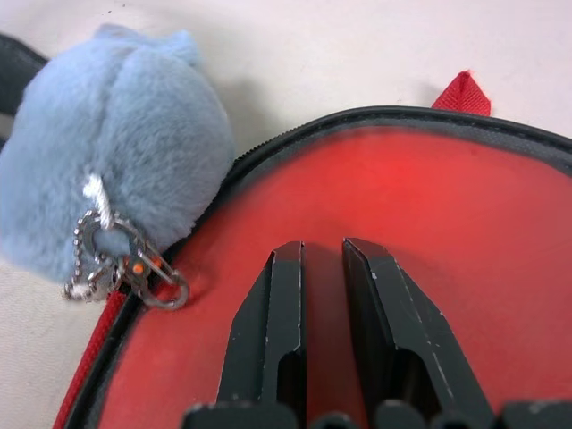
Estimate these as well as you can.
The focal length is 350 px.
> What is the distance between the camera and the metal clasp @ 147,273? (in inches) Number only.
3.6
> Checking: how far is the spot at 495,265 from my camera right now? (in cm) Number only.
10.0
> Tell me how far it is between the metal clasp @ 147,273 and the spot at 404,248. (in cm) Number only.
7.2
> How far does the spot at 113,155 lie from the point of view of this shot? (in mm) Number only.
82
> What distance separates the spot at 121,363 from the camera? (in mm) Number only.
95
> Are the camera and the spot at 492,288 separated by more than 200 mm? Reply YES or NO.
NO.
